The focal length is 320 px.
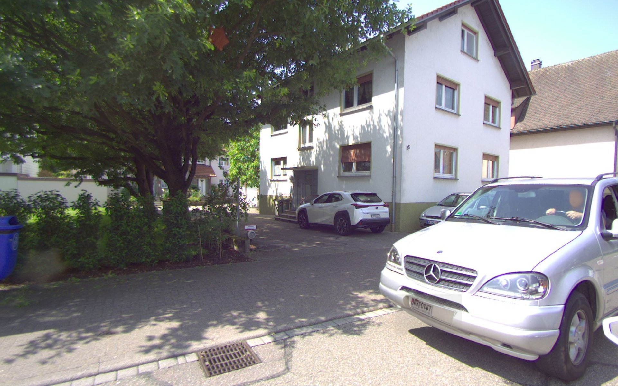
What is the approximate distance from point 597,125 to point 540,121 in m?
2.75

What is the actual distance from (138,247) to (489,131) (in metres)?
16.7

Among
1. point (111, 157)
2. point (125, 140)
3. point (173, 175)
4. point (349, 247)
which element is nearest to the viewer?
point (349, 247)

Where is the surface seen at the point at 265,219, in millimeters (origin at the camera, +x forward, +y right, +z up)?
(15697, -2269, -1146)

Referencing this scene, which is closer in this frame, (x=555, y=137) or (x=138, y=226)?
(x=138, y=226)

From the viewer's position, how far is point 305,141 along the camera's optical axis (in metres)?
16.5

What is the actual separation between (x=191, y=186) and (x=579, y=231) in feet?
118

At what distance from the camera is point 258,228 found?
466 inches

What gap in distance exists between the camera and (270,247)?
768 cm

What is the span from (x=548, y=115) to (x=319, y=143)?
14.8 meters

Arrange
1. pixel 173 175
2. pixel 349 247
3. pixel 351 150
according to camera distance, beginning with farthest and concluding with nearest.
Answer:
pixel 351 150 → pixel 173 175 → pixel 349 247

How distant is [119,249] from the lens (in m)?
5.62

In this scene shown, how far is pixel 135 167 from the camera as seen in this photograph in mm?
17384

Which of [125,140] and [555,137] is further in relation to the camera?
[555,137]

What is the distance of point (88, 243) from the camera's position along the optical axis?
549cm

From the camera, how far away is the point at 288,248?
7.61m

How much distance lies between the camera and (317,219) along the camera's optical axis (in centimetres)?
1191

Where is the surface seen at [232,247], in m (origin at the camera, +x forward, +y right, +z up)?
(7.54, -1.87, -1.19)

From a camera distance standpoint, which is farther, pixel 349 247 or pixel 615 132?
pixel 615 132

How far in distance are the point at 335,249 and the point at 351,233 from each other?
3.20 m

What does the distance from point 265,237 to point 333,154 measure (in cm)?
633

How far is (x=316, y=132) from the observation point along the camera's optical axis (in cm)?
1553

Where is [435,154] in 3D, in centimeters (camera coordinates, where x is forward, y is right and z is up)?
(1402, 549, 173)
